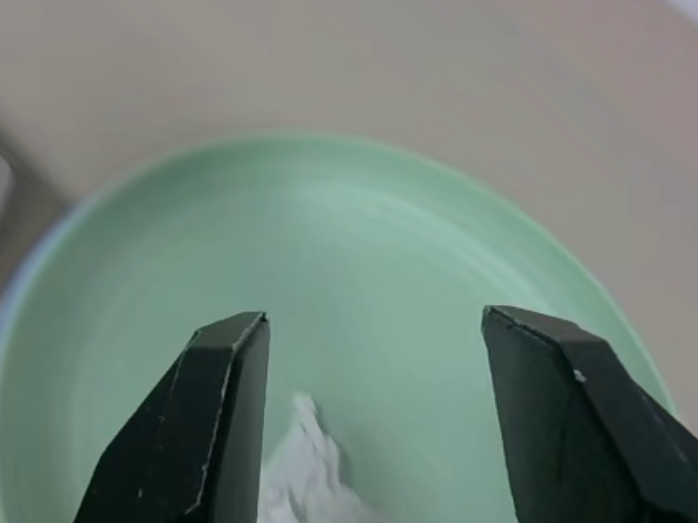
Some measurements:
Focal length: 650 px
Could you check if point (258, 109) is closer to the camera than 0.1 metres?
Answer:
no
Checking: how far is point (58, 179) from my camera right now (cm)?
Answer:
20.5 centimetres from the camera.
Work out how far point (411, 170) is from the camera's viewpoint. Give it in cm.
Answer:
Approximately 24.4 centimetres.
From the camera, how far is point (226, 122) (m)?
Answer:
Maybe 0.252 metres.
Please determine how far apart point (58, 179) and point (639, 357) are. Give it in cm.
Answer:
roughly 21.1 centimetres
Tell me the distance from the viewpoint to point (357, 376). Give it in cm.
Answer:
I'd say 21.1 centimetres.
